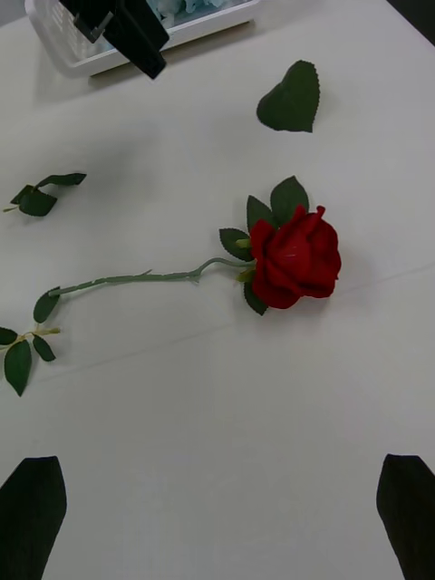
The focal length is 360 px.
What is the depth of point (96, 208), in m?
0.465
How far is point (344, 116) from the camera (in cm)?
44.6
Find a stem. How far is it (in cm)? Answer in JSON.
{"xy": [195, 275], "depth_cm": 38.1}
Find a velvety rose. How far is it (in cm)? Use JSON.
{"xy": [305, 255], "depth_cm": 29.3}
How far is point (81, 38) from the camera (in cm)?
66.9
